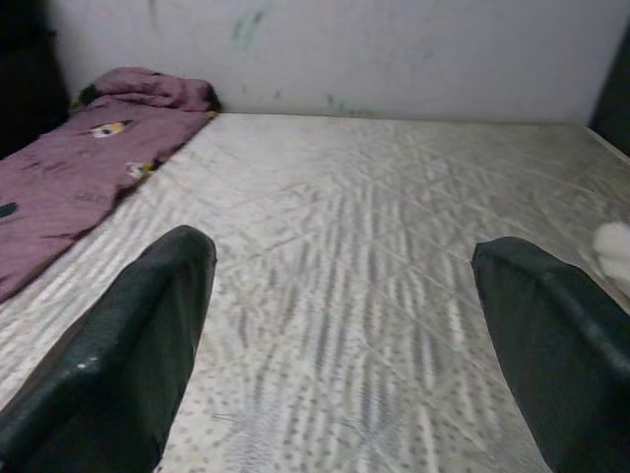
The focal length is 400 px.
The point at (344,159) or the point at (492,458), farther from camera? Tell me briefly.
That's the point at (344,159).
Tell me if the point at (347,416) is beyond 20 cm from the camera.
yes
Less than 60 cm from the camera: is that where the point at (252,458) is?
yes
Quick one: depth of the point at (290,160)? In centimetres, please. Tell me briefly.
Roughly 108.9 cm.
How much farther off is the point at (250,222) than the point at (207,407)? In centimetres, please. Tell me briefly.
It's 34.1 cm deeper.
Please give distance of the point at (347,416) from the point at (492,458). In centimetres, please. Tell me briefly.
Roughly 16.5 cm.
Please compute the straight-line distance between the point at (344,159) and the point at (290,160). In centimetres, please. Tell me briefly.
Straight line: 14.5 cm.
